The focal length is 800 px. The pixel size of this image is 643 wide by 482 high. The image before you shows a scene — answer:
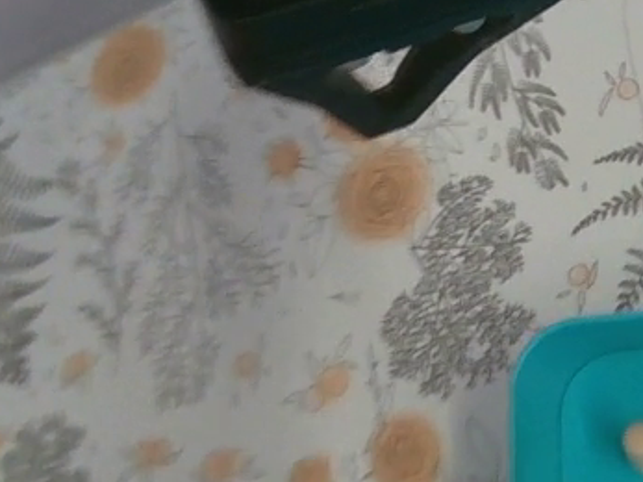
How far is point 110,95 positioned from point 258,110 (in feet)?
0.313

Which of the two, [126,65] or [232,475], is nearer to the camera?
[232,475]

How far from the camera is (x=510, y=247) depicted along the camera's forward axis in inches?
11.42

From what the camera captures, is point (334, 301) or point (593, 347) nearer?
point (593, 347)

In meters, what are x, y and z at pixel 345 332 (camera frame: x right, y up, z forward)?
(0.010, -0.036, 0.316)

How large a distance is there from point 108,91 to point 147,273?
0.108 metres

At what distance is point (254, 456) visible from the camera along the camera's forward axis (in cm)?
32.0

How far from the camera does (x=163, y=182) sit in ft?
1.293

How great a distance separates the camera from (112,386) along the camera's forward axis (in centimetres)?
37.1

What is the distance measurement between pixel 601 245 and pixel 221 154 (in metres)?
0.183

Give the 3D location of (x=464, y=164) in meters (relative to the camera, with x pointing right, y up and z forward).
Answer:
(0.056, 0.030, 0.312)

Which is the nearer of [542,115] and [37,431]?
[542,115]

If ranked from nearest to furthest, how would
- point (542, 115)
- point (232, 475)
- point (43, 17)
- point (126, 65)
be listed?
point (542, 115), point (232, 475), point (126, 65), point (43, 17)

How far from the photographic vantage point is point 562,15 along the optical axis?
0.309 m

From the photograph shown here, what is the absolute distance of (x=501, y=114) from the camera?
12.22 inches

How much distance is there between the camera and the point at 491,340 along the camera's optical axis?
0.282 meters

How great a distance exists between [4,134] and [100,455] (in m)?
0.194

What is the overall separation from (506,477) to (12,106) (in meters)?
0.341

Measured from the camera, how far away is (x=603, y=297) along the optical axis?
0.870ft

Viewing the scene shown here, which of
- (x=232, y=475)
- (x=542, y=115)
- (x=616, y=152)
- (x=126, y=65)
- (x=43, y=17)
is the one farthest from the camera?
(x=43, y=17)

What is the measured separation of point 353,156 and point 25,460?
199mm

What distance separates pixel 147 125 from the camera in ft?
1.353

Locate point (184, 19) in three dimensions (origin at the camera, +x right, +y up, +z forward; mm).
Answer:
(-65, 109, 424)
